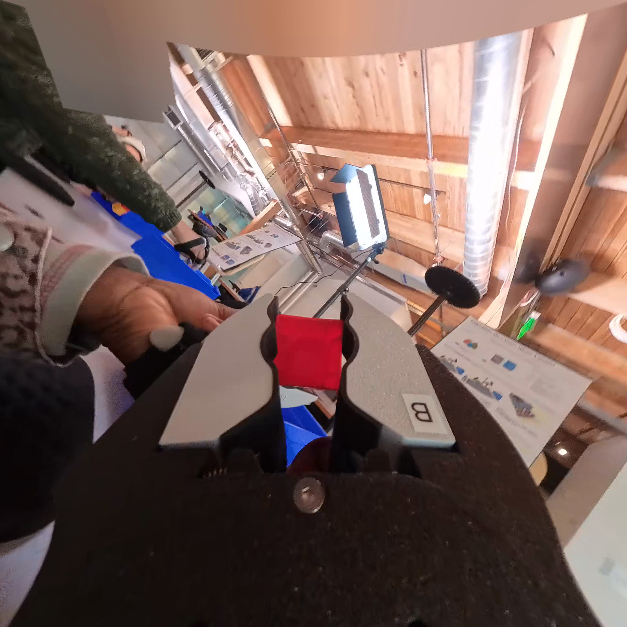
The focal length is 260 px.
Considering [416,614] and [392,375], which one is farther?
[392,375]

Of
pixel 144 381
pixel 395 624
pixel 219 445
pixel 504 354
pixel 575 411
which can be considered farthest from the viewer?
pixel 575 411

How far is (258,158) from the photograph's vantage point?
4.638m

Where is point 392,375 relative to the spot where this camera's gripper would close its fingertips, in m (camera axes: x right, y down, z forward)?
(0.026, 0.028, -0.063)

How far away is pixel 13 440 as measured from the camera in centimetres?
16.9

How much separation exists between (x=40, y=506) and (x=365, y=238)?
1103 mm

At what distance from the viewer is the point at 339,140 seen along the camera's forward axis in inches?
142.37

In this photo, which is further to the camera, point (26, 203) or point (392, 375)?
point (26, 203)

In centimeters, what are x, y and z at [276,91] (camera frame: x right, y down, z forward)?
(-59.3, -351.1, 416.9)

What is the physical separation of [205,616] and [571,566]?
5.016 m

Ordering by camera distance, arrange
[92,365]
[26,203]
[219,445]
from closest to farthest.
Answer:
[219,445]
[92,365]
[26,203]

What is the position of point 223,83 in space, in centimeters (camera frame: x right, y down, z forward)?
(-129.8, -333.1, 380.9)

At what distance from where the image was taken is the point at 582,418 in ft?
14.675

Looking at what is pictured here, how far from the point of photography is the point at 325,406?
1993mm

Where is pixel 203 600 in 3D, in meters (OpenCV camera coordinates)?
(-0.016, 0.042, 0.038)

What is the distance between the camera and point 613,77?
1301mm

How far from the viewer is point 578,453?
15.495 ft

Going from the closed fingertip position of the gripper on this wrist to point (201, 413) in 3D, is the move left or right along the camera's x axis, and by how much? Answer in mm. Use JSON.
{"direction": "left", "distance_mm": 27}

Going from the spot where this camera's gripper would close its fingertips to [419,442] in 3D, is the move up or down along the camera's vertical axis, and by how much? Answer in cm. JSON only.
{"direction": "down", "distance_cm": 4.0}

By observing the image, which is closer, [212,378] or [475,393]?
[212,378]

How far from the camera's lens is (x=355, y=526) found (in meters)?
0.046

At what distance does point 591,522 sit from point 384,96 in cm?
542.5

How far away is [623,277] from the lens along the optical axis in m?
2.510

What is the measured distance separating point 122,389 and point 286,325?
300 mm

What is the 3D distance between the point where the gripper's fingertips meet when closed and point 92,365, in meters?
0.314

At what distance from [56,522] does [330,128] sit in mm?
4749

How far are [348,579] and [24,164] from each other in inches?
40.11
